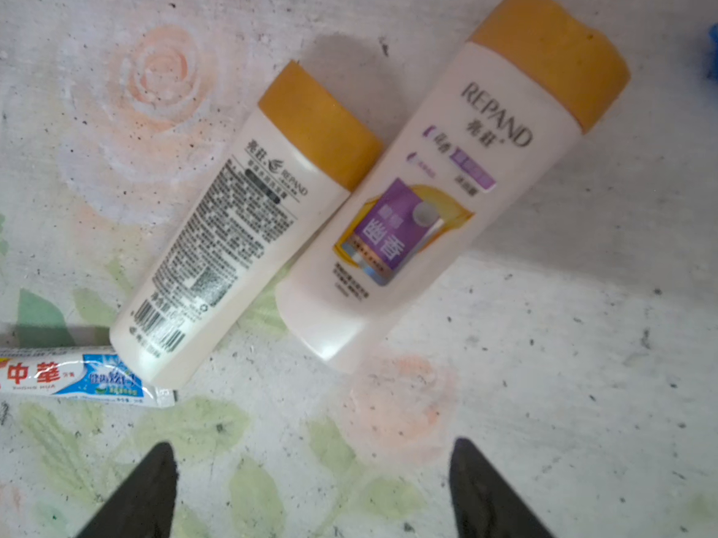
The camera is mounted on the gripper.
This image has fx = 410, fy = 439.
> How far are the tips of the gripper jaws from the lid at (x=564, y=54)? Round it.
12 centimetres.
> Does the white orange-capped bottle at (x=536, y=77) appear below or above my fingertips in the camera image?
Above.
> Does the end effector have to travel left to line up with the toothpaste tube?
Yes.
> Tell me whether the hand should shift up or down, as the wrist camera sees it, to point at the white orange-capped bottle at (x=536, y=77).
Up.
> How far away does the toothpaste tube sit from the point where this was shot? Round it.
18 centimetres.
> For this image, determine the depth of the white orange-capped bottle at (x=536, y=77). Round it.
11 centimetres.
